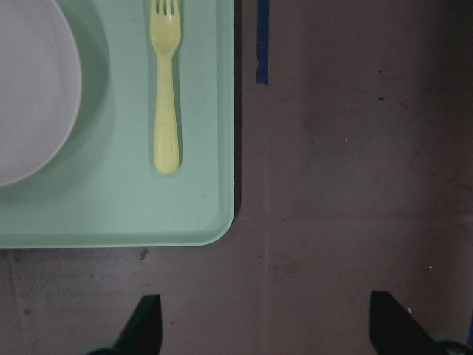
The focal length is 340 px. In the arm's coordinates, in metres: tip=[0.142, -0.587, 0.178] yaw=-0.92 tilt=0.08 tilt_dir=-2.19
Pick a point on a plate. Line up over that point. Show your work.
Plate: pixel (40, 64)
Going straight down, the gripper lands at: (246, 207)
Gap right in the image: about -0.178 m
Gap up in the image: about 0.134 m
Image right, in the arm's axes = (cos(yaw), sin(yaw)) = (cos(-0.92), sin(-0.92)) = (0.606, -0.796)
Image up, in the arm's axes = (-sin(yaw), cos(yaw)) = (0.796, 0.606)
Move = gap right * image right + gap up * image up = -0.178 * (0.606, -0.796) + 0.134 * (0.796, 0.606) = (-0.001, 0.223) m
Goal = tip + move = (0.142, -0.587) + (-0.001, 0.223) = (0.141, -0.364) m
Length of the move = sqrt((-0.001)^2 + 0.223^2) = 0.223 m
Lined up before moving (within 0.02 m)? 0.223 >= 0.02, so no
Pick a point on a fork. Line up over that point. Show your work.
Fork: pixel (165, 22)
Going straight down, the gripper lands at: (246, 207)
Gap right in the image: about -0.068 m
Gap up in the image: about 0.166 m
Image right, in the arm's axes = (cos(yaw), sin(yaw)) = (cos(-0.92), sin(-0.92)) = (0.606, -0.796)
Image up, in the arm's axes = (-sin(yaw), cos(yaw)) = (0.796, 0.606)
Move = gap right * image right + gap up * image up = -0.068 * (0.606, -0.796) + 0.166 * (0.796, 0.606) = (0.091, 0.155) m
Goal = tip + move = (0.142, -0.587) + (0.091, 0.155) = (0.233, -0.432) m
Length of the move = sqrt(0.091^2 + 0.155^2) = 0.180 m
Lined up before moving (within 0.02 m)? 0.180 >= 0.02, so no
